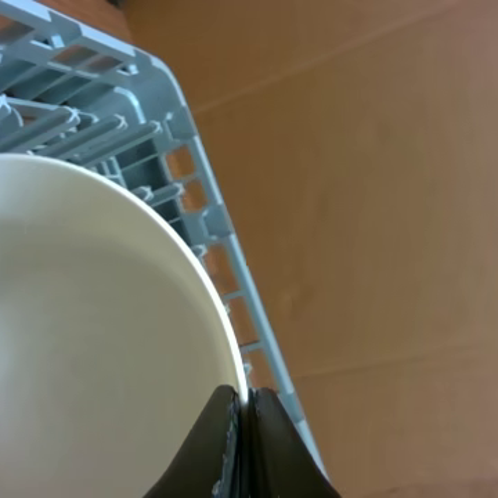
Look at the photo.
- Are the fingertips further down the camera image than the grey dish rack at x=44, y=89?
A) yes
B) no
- A
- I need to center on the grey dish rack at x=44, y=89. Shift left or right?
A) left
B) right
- A
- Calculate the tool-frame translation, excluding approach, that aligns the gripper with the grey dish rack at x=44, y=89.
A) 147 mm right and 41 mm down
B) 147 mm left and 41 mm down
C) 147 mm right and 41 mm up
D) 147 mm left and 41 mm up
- D
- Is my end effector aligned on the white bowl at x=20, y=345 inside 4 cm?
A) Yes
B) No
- B
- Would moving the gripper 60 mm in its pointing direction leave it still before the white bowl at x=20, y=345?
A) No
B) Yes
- A
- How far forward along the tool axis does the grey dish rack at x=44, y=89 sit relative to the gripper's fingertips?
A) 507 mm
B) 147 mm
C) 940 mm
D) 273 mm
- D
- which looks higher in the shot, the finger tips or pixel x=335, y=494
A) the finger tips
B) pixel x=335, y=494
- A
